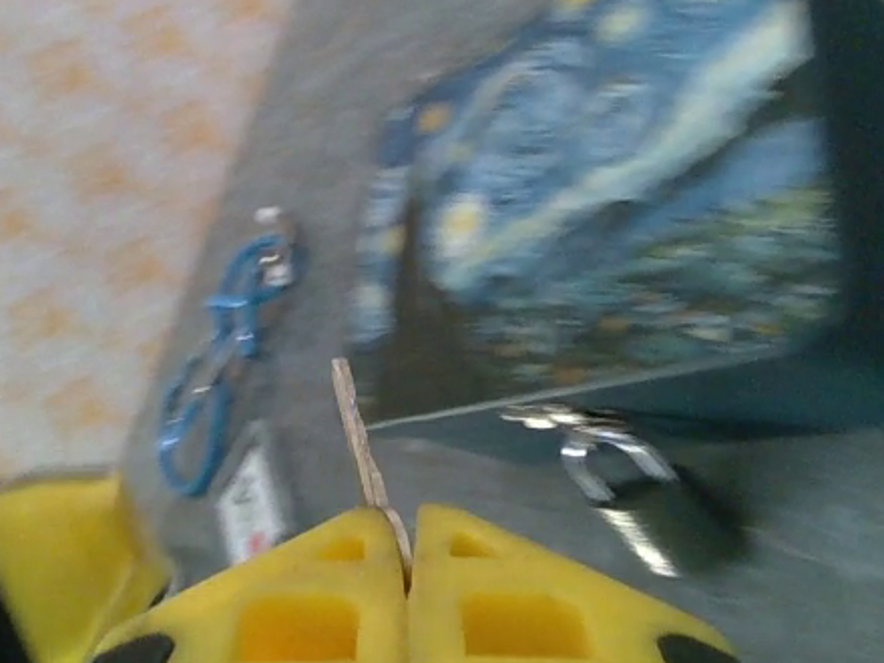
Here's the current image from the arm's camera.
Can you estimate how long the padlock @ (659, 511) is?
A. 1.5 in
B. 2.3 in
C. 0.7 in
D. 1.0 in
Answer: B
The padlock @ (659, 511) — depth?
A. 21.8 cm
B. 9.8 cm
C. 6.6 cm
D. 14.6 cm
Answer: A
